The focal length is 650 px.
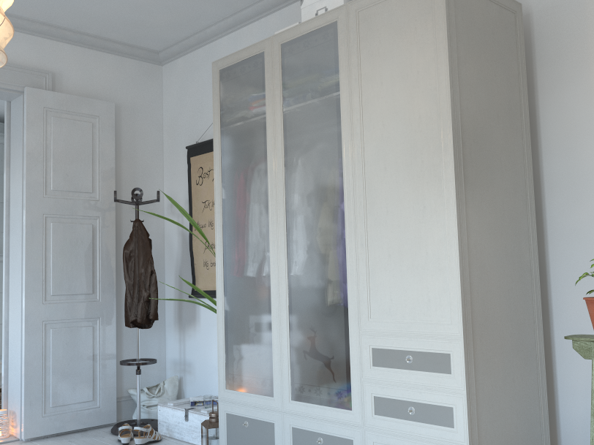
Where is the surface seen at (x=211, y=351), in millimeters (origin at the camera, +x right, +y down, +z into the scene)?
(-605, 918, 4577)

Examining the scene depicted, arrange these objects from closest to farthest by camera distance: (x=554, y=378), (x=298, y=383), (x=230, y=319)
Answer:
(x=554, y=378), (x=298, y=383), (x=230, y=319)

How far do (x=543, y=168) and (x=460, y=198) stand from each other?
2.41 feet

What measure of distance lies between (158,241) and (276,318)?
2246 mm

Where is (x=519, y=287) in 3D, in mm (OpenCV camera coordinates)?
(894, 263, 2662)

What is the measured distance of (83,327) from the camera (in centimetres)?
444

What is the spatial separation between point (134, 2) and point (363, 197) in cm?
238

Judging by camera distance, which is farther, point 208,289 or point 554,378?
point 208,289

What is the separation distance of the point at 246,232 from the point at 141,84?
162cm

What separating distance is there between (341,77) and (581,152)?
3.49 feet

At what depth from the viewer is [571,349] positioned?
9.21 feet

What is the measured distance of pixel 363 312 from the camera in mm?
2660

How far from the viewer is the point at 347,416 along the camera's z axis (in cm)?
270

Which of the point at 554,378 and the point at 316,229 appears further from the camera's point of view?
the point at 316,229

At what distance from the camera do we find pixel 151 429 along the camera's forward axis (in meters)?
4.03

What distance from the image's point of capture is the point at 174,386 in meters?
4.73

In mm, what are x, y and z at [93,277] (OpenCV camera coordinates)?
(-1443, 389, 4533)

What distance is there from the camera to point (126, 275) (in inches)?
172

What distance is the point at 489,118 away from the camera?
261 centimetres

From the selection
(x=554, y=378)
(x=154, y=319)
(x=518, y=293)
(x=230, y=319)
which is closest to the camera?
(x=518, y=293)

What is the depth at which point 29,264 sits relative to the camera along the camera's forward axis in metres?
4.21

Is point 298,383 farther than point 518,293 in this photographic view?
Yes

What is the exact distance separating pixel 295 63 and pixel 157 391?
10.4 feet
